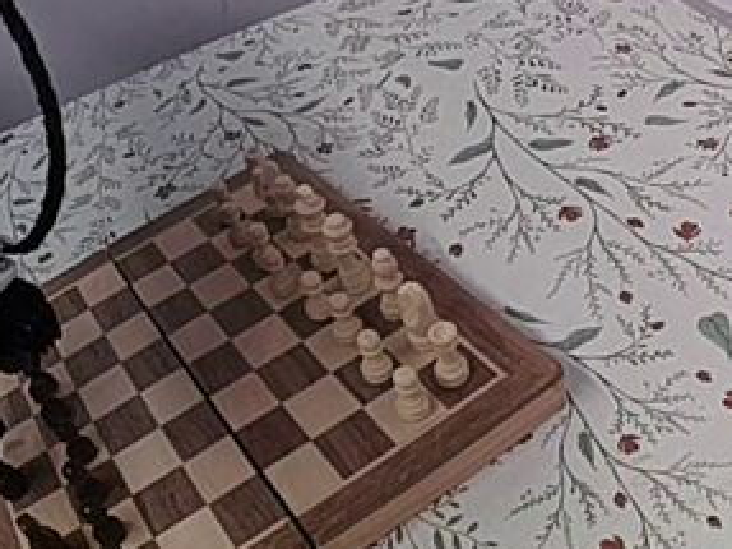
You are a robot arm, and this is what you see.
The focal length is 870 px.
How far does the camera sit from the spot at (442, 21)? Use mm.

751

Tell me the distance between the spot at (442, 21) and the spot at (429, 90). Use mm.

119

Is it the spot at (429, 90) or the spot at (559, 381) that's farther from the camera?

spot at (429, 90)

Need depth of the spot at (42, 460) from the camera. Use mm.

437

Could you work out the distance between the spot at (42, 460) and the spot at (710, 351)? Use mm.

354

